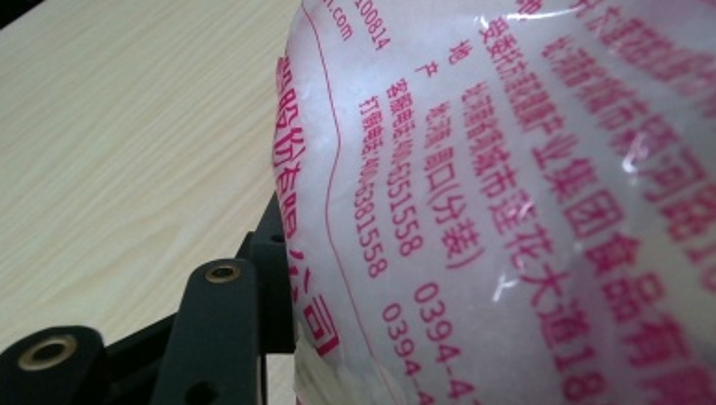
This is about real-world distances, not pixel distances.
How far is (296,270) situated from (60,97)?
0.297 metres

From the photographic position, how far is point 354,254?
0.210 ft

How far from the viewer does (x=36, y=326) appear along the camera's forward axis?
0.177 metres

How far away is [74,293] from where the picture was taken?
0.593ft

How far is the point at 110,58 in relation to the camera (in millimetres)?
290

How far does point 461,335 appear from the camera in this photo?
5.1 centimetres

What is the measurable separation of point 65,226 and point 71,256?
0.073 feet

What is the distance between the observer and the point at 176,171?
0.674 feet

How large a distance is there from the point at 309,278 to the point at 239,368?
0.068 ft

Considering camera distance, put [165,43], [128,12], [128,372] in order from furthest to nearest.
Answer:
[128,12] → [165,43] → [128,372]

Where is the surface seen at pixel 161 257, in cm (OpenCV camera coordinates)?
(-8.7, 2.5, 17.8)

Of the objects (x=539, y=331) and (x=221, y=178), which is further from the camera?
(x=221, y=178)

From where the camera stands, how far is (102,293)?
6.95 inches

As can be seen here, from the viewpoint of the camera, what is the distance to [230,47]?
10.03 inches

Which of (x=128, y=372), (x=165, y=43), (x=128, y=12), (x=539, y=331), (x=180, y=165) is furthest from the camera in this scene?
(x=128, y=12)

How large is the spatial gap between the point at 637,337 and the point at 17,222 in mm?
280

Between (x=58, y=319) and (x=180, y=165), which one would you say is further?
(x=180, y=165)

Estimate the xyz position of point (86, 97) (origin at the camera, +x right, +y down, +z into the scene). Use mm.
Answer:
(-183, -71, 270)

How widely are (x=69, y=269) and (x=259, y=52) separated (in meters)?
0.155

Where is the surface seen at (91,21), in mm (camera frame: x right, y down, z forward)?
(-221, -151, 334)

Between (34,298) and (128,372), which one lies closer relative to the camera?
(128,372)

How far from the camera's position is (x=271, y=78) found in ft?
0.740

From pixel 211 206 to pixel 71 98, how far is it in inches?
6.78
